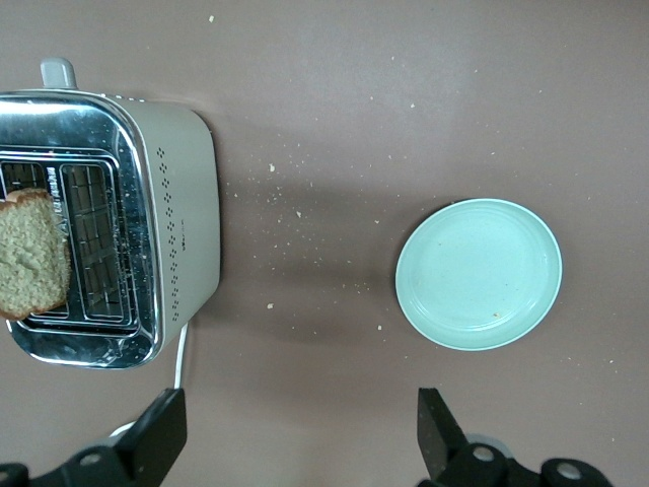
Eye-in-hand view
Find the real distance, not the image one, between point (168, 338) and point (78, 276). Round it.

approx. 10cm

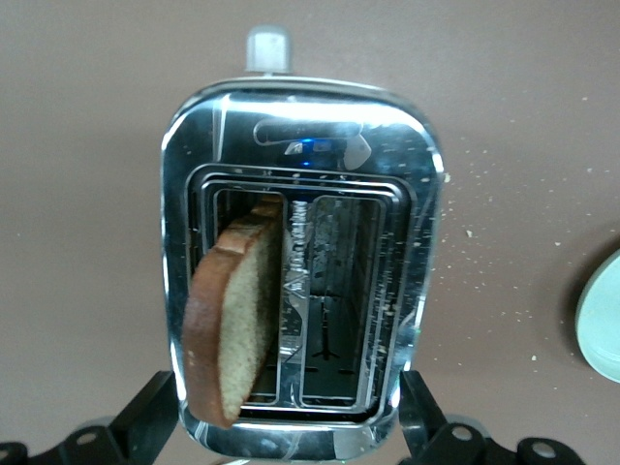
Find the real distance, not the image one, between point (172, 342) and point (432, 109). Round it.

approx. 30cm

